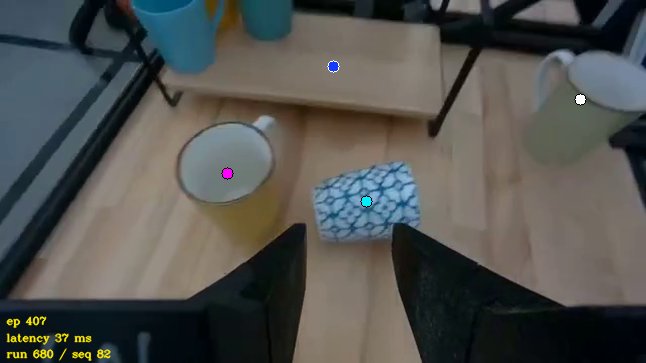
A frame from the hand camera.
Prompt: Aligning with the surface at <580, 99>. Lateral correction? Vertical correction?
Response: right: 27.5 cm / up: 2.2 cm

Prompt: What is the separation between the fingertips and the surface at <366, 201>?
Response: 22.4 cm

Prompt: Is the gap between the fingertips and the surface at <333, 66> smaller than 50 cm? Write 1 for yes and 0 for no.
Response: 1

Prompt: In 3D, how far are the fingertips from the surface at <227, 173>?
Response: 23.3 cm

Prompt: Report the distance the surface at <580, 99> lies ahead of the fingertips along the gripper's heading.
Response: 27.7 cm

